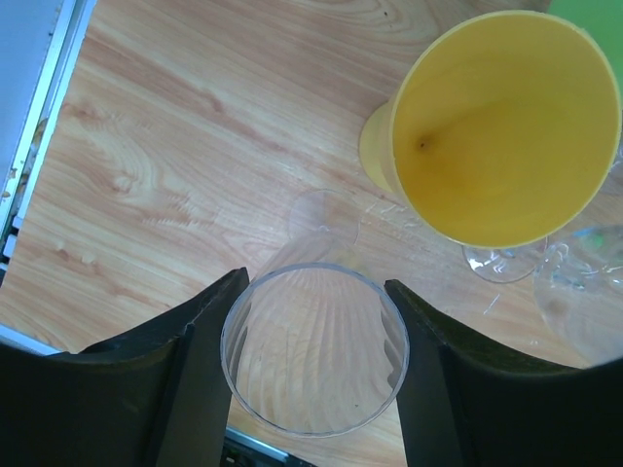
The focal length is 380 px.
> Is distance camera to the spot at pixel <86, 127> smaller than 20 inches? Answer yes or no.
yes
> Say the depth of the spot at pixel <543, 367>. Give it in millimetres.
It's roughly 70 millimetres from the lens.
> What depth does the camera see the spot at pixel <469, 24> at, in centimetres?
Somewhere near 12.8 centimetres.
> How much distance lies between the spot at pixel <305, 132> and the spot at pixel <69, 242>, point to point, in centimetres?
Estimated: 22.2 centimetres.
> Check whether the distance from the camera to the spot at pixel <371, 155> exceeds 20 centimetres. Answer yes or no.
yes
